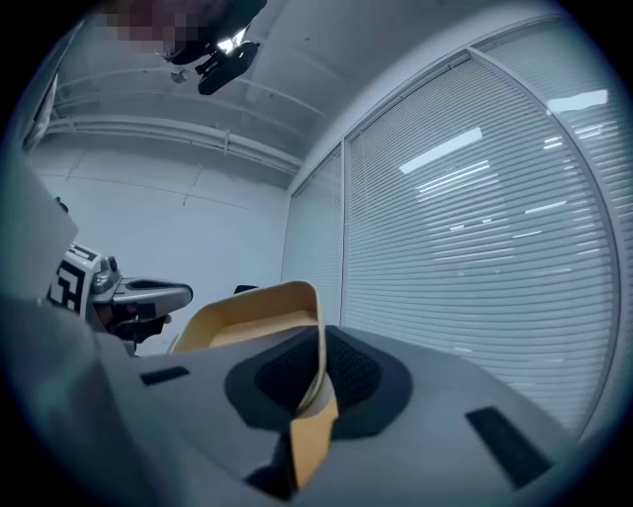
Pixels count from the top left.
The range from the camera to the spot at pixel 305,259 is one hundred thirty centimetres.
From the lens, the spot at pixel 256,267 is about one hundred eighty-six centimetres away.
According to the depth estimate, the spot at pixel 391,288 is fifty-nine centimetres from the camera.
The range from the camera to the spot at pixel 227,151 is one hundred fifty-four centimetres.
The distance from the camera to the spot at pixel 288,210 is one hundred ninety-nine centimetres.
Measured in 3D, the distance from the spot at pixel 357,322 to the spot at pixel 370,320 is eight centimetres.
